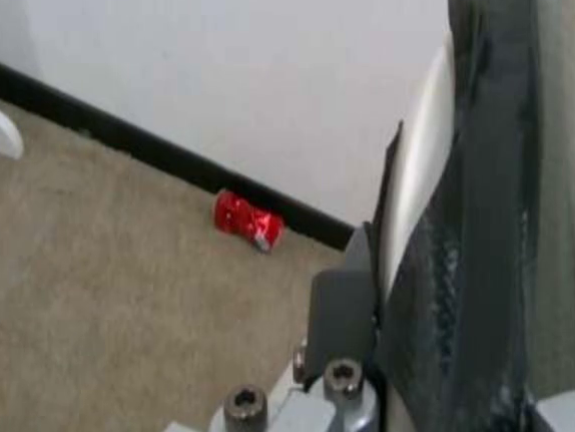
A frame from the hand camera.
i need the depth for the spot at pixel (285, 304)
91.9 cm.
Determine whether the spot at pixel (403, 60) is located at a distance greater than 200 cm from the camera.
Nope.
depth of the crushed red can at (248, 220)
97.1 cm.
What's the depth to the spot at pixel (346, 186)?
101.9 cm.
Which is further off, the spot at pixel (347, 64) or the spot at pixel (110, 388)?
The spot at pixel (347, 64).
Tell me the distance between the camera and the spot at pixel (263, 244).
96.8 cm.
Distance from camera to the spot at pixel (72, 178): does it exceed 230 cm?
Nope.
